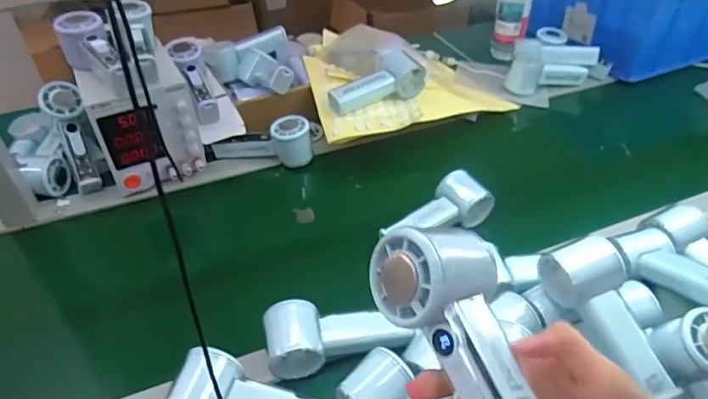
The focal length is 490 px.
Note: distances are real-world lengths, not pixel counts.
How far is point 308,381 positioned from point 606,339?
283mm

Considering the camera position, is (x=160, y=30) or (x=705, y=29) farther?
(x=160, y=30)

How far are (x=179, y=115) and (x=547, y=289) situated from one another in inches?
19.87

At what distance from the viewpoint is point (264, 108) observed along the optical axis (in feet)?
2.50

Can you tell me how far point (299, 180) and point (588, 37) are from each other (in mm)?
685

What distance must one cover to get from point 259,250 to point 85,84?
34.7cm

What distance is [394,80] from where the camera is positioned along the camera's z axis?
2.503 feet

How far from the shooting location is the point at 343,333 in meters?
0.48

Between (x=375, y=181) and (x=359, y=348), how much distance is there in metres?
0.42

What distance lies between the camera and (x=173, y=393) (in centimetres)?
43.4

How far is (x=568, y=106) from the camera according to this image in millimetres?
998

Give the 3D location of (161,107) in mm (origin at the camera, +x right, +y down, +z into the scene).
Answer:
(-253, -121, 651)

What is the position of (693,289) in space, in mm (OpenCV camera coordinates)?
(335, 89, 488)

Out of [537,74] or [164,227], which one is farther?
[537,74]

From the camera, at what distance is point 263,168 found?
29.99 inches

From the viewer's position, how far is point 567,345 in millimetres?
266

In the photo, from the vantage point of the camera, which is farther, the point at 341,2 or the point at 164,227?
the point at 341,2

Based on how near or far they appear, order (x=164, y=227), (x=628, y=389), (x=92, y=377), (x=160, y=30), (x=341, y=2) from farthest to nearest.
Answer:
(x=160, y=30)
(x=341, y=2)
(x=92, y=377)
(x=164, y=227)
(x=628, y=389)

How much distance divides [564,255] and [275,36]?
66.7cm

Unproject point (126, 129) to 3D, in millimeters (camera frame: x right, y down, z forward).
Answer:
(-296, -91, 644)

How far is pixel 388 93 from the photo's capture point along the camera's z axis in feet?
2.52

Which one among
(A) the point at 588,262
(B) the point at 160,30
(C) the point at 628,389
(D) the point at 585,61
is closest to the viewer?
(C) the point at 628,389

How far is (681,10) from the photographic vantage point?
92.3cm
